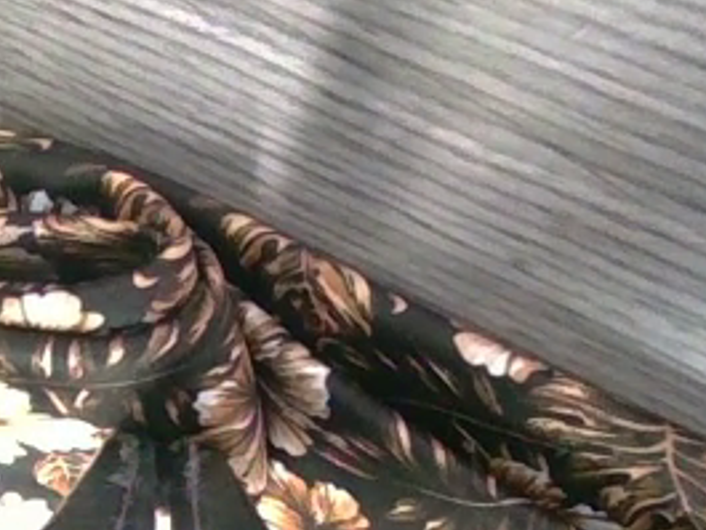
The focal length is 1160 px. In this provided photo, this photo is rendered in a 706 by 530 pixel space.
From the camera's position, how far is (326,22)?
0.387 feet

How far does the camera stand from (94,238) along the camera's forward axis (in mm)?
130

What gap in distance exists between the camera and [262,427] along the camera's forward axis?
5.56 inches

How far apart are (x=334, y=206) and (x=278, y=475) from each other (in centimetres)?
3.7

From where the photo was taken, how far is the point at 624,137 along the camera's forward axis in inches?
4.34

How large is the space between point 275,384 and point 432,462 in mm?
21

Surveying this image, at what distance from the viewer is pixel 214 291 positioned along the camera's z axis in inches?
5.15

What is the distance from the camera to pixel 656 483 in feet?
0.408

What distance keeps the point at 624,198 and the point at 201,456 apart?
5.4cm

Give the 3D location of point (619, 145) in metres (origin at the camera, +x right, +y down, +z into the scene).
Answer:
(0.024, -0.011, 0.111)

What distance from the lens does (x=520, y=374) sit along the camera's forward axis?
0.410ft

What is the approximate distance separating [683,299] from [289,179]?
0.043 metres

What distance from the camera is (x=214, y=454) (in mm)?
134

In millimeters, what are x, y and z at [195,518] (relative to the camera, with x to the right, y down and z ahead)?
(-15, 25, 111)

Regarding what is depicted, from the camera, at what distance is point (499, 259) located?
124 mm

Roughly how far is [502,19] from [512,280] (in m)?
0.029

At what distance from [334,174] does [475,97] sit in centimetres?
2.0

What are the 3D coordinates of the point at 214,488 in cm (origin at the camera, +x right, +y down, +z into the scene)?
(-1.5, 2.4, 12.0)
